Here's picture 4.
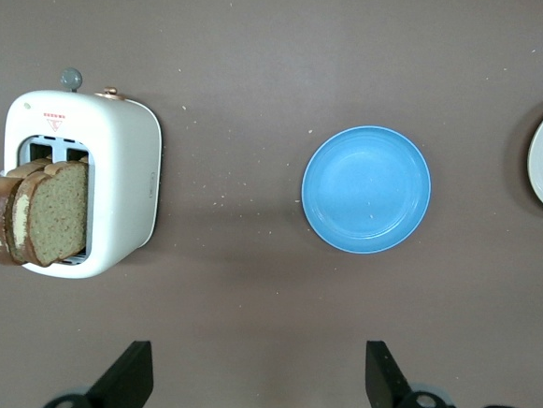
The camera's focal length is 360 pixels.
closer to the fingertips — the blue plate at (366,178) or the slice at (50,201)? The slice
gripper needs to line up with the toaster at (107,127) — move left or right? Left
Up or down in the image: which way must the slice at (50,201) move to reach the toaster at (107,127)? Up
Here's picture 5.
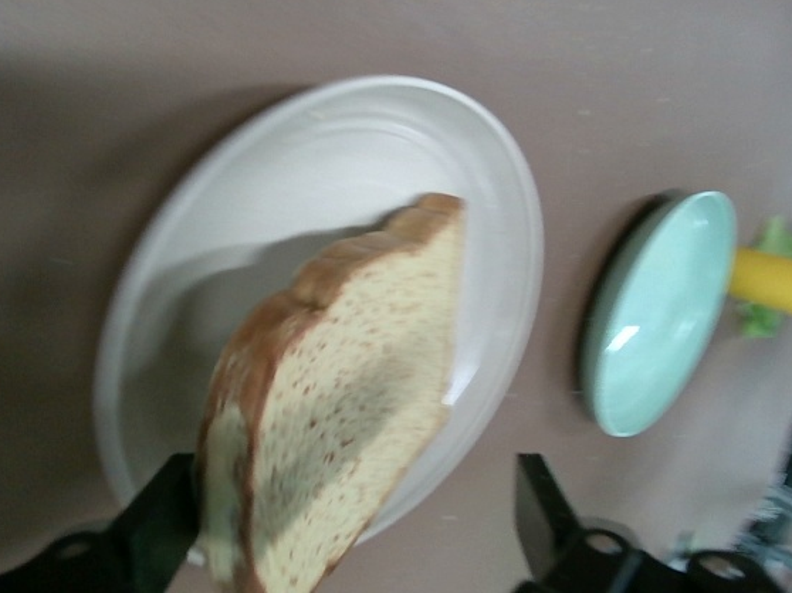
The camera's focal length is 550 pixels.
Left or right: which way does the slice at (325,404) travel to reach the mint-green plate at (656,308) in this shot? Right
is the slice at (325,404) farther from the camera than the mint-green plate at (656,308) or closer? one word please Closer
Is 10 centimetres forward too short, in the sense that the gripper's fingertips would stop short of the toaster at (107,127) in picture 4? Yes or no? Yes
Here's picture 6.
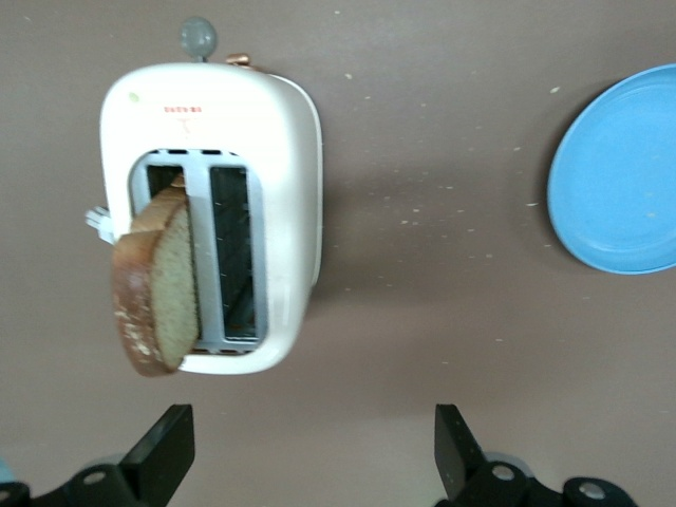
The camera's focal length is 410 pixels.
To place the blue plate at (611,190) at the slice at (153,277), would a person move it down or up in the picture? Down
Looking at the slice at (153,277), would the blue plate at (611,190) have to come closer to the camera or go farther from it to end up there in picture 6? Closer
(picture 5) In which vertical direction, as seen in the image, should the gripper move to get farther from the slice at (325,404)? Down
